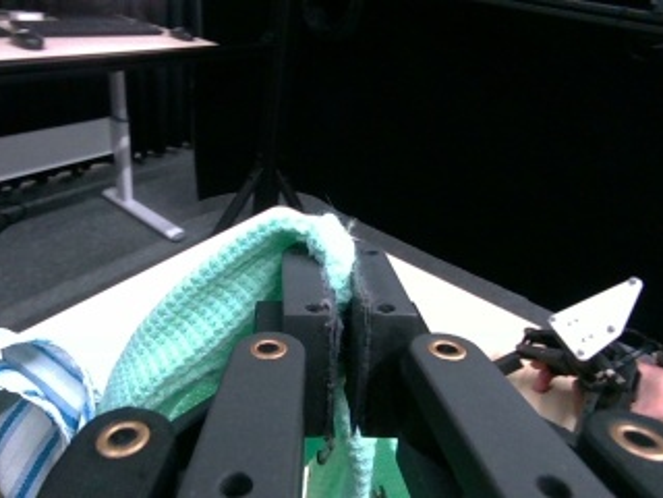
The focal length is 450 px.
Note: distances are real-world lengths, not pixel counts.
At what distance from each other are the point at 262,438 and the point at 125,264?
175.3cm

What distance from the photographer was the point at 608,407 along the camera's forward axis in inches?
17.60

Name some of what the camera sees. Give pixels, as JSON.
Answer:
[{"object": "blue-striped white cloth", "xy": [21, 389]}]

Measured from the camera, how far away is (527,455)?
53mm

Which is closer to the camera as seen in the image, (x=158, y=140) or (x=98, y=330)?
(x=98, y=330)

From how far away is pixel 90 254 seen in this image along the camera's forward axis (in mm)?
1641

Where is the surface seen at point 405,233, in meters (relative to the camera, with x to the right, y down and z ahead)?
(0.250, -0.054, 1.588)

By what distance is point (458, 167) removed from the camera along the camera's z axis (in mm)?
1384

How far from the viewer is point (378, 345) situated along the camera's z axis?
0.258 feet

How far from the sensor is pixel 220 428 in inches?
2.12

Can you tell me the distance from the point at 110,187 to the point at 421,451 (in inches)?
90.27

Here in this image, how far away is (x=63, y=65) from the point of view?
1.053 m

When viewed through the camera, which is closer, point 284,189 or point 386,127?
point 386,127

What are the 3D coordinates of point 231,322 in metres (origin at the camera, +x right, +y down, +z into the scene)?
(-0.025, 0.018, 0.108)

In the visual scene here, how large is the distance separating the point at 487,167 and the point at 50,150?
1.547 m

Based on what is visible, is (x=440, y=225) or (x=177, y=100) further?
(x=177, y=100)

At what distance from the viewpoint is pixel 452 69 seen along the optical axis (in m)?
1.297

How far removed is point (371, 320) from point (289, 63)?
1581 mm
